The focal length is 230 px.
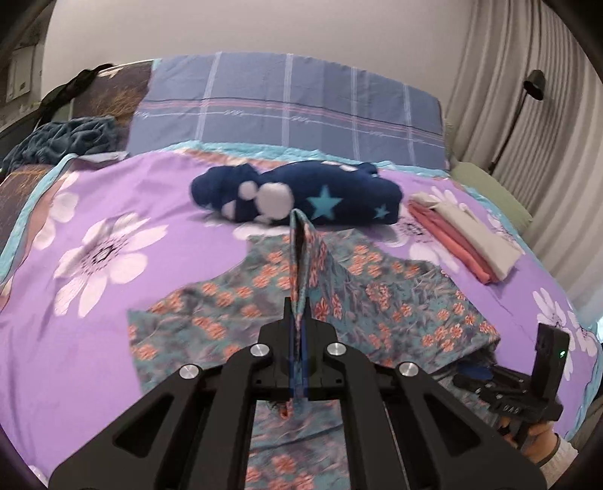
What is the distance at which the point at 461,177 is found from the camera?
987 millimetres

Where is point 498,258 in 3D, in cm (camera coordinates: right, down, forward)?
(40.9, 2.8, 34.5)

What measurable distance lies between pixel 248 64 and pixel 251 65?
0.02m

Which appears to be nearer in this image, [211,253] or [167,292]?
[167,292]

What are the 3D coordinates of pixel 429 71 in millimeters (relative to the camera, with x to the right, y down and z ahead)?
(817, -1091, 967)

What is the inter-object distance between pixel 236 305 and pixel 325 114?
33.59 inches

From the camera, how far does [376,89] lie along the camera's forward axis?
0.88 m

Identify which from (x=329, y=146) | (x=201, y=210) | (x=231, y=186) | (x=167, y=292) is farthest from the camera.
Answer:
(x=329, y=146)

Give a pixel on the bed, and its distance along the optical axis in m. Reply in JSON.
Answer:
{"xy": [113, 211], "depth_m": 0.369}

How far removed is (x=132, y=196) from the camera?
40.9 centimetres

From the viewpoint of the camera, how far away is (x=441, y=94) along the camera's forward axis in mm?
1086

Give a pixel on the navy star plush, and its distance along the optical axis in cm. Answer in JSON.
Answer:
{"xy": [302, 196], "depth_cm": 35.6}

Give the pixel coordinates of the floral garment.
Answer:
(381, 302)

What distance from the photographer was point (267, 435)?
0.15 m

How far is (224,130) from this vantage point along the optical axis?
0.71 meters

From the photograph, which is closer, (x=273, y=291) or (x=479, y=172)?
(x=273, y=291)

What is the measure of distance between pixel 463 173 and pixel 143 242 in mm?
1387

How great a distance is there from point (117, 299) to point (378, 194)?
41.5cm

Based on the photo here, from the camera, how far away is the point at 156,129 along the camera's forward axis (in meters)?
0.62

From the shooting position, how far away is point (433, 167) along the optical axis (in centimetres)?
98.1
